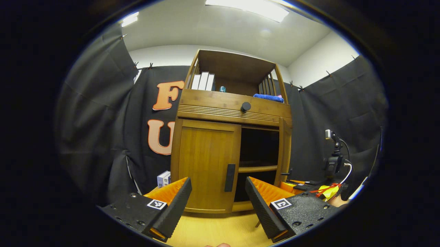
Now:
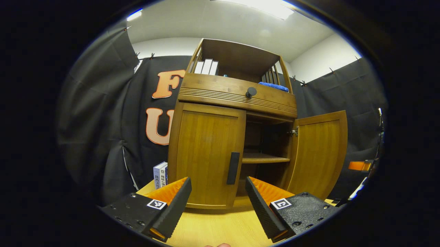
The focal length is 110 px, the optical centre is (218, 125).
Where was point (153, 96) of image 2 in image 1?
[154, 107]
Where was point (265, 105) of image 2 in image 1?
[259, 118]
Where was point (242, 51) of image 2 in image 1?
[238, 61]
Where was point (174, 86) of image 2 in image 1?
[173, 98]
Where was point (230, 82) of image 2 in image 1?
[226, 97]
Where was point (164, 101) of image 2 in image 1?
[164, 112]
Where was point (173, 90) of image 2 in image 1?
[173, 102]
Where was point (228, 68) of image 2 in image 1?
[225, 78]
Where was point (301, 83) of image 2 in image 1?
[298, 88]
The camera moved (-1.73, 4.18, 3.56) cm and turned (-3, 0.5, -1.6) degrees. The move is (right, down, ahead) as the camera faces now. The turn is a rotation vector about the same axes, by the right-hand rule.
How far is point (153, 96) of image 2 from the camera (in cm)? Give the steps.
Same point in image 1: (154, 107)
Lens distortion: too large to triangulate
Depth by eye ≈ 73.5 cm
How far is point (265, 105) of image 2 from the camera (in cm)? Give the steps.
Same point in image 1: (259, 118)
Lens distortion: too large to triangulate
Depth by eye ≈ 42.8 cm
